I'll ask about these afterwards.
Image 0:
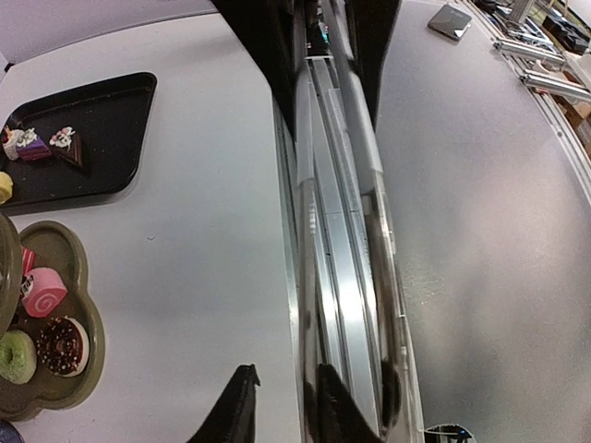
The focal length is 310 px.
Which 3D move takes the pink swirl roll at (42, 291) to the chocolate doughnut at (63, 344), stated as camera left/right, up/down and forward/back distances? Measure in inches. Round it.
right: 1in; down: 2in; back: 1in
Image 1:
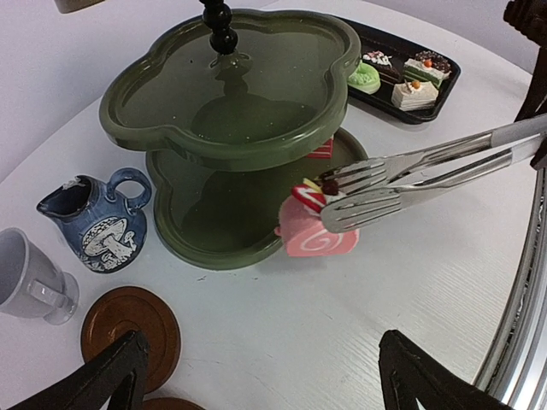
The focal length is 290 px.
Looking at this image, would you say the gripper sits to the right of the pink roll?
no
